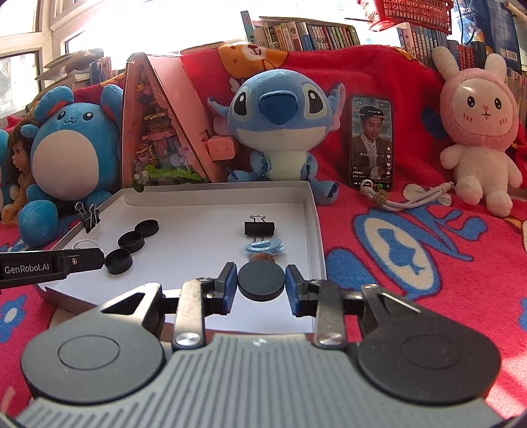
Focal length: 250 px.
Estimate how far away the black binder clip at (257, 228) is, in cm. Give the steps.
True span: about 3.4 cm
Opposite edges: (244, 228), (274, 228)
Apparent span = 274 - 244 = 30 px
Depth = focal length * true span / apparent span = 250 * 3.4 / 30 = 28.3 cm
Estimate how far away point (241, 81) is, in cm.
38.4
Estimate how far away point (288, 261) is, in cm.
24.2
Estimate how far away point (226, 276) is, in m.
0.112
